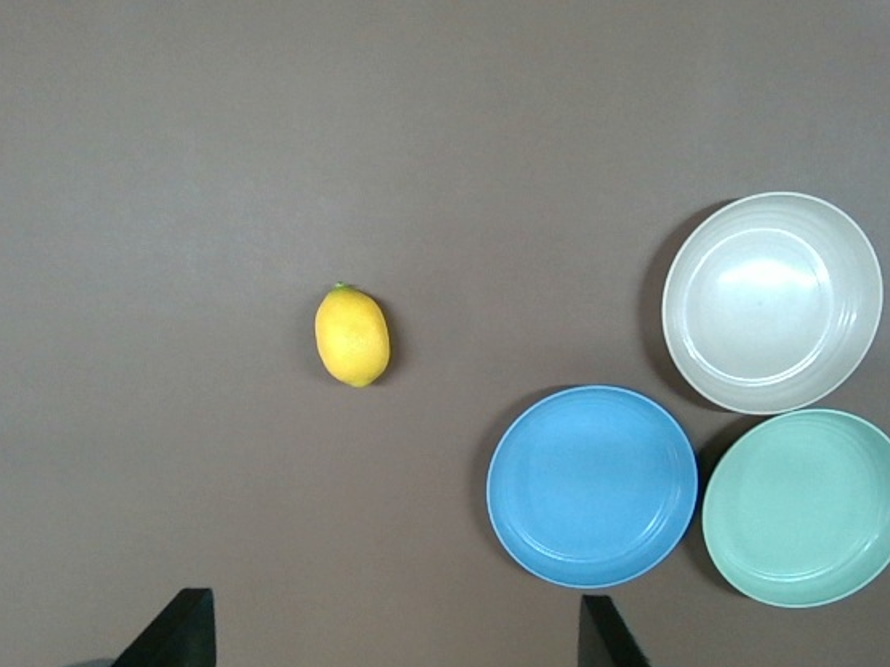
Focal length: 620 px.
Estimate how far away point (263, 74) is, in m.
0.54
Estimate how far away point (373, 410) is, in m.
0.59
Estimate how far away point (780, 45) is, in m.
0.54
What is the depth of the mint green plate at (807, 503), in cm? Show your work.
Physical size ~ 19.6 cm
Opposite edges: (807, 410), (807, 605)
Size in pixels = 605 - 410 = 195 px
Depth = focal length * physical size / size in pixels = 620 * 19.6 / 195 = 62.3 cm
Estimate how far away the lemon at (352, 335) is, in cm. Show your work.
Physical size ~ 8.4 cm
Opposite edges: (352, 287), (352, 384)
Size in pixels = 384 - 287 = 97 px
Depth = focal length * physical size / size in pixels = 620 * 8.4 / 97 = 53.7 cm
